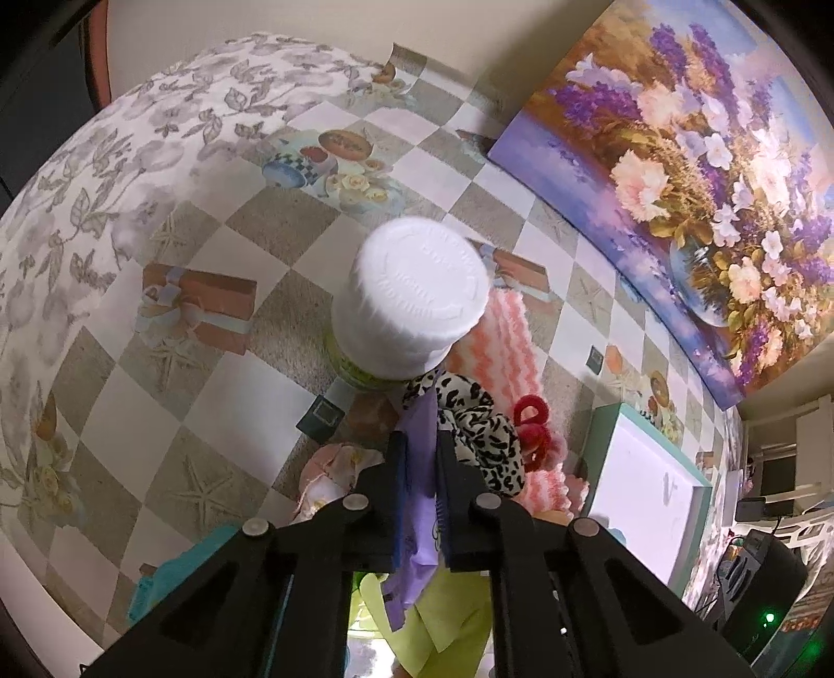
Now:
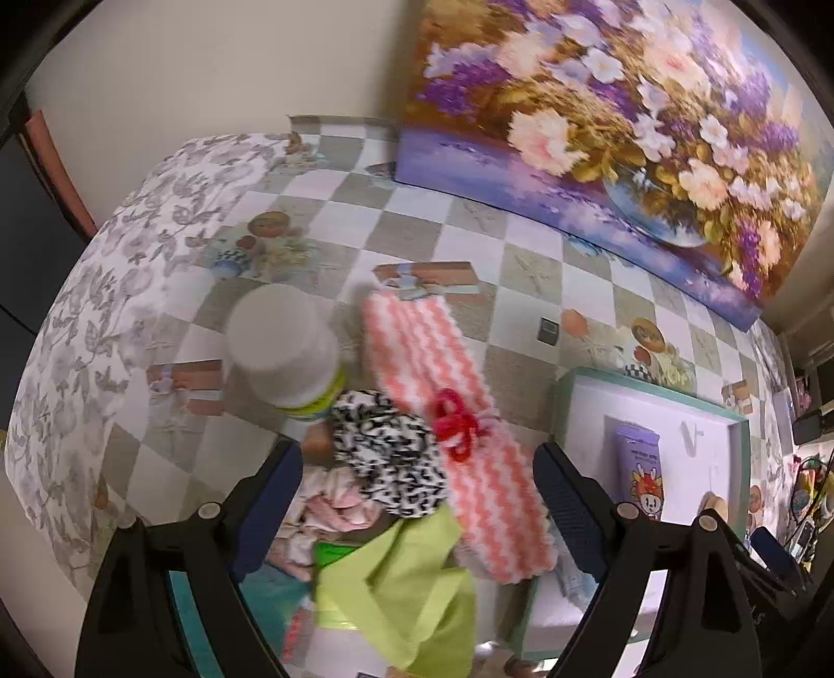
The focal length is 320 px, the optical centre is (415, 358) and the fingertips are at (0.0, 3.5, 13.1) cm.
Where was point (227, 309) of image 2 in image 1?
[277, 221]
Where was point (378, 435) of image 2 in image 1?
[477, 432]
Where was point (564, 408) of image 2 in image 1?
[603, 439]
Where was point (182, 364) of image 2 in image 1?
[198, 273]
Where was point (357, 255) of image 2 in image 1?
[442, 217]
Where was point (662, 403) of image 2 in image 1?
[659, 453]
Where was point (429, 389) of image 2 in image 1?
[508, 389]
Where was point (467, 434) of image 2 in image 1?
[541, 446]
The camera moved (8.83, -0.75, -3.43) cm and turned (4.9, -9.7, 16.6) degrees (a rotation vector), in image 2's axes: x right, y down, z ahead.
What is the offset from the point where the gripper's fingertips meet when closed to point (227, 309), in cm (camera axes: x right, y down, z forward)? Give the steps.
Match in image 1: (277, 221)
Lens distortion: too large to triangulate
Depth ≈ 25.9 cm
Right of the camera ≈ -17.5 cm
Down from the camera ≈ -4.5 cm
From the fingertips = (right, down, depth) - fingertips = (-17.5, -4.5, 25.9) - (0.0, 3.5, 13.1) = (-17.5, -8.0, 12.8) cm
Between the fingers? no
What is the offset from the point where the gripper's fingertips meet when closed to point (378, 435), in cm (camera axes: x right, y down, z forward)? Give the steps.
Match in image 1: (477, 432)
Lens distortion: small
With the camera's turn undone = (477, 432) rotated by (-4.9, 9.7, -16.6) degrees = (562, 435)
Parallax in x = 562 - 378 = 184 px
Pixels from centre = 562 - 415 = 147 px
Depth = (focal length × move right - pixels from centre × move ahead) / parallax = (320 × 8.83 - 147 × (-3.43)) / 184 = (2825.6 - (-504.21)) / 184 = 3329.81 / 184 = 18.1 cm
Right of the camera = (x - centre x) × depth / focal length = (378 - 415) × 18.1 / 320 = -2.1 cm
Down from the camera = (y - centre y) × depth / focal length = (435 - 358) × 18.1 / 320 = 4.4 cm
From the fingertips = (right, down, depth) - fingertips = (-2.1, 4.4, 18.1) - (0.0, 3.5, 13.1) = (-2.1, 0.9, 5.0) cm
Between the fingers? no
